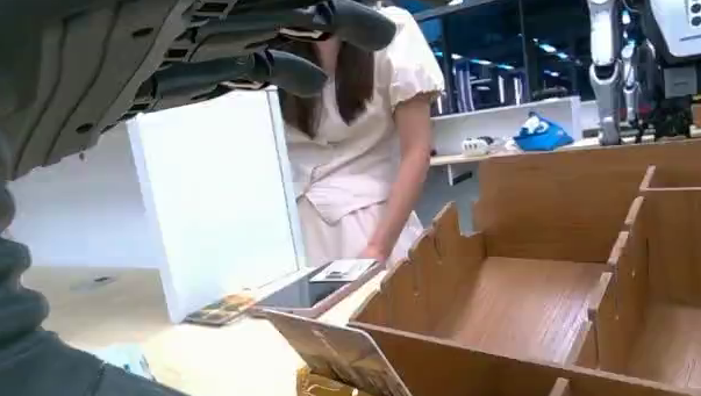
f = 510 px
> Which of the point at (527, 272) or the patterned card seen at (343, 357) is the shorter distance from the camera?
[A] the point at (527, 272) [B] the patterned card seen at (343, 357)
B
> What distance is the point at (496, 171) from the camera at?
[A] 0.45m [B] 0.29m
B
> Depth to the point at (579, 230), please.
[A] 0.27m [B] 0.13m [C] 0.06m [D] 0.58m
A
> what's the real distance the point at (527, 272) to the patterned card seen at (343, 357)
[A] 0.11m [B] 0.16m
B
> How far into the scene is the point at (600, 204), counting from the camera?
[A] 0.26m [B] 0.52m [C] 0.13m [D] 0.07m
A
